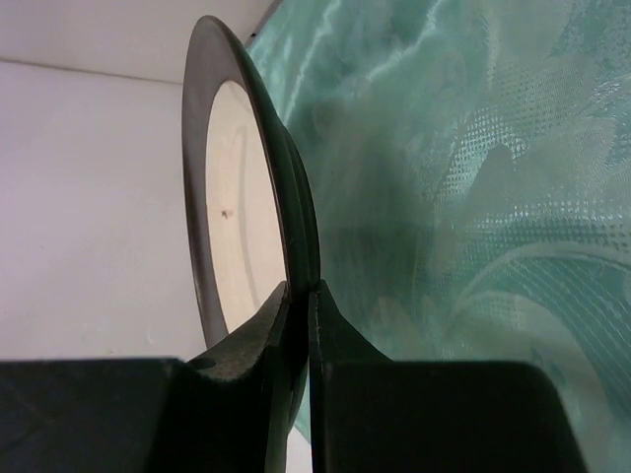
Q1. So how far away from us is the surface at (395, 213) in this picture (inches)? Return JSON.
A1. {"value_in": 8.2}

Q2. Any idea how far the surface at (576, 288) is from the surface at (286, 142) (inches)? Return JSON.
A2. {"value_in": 4.1}

Q3. the depth at the surface at (576, 288) (inches)? Return JSON.
A3. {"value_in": 4.8}

Q4. Report the depth value at the surface at (187, 120). Give it in inches. Return JSON.
A4. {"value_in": 10.2}

Q5. which is nearer, the surface at (118, 346) or the surface at (286, 142)
Return JSON.
A5. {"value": "surface at (286, 142)"}

Q6. Work out how far the surface at (184, 194) is from the surface at (187, 120). Give it in inches. Return JSON.
A6. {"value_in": 2.5}

Q7. Is the surface at (181, 181) in excess of 20 inches from the lens? Return JSON.
A7. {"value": true}

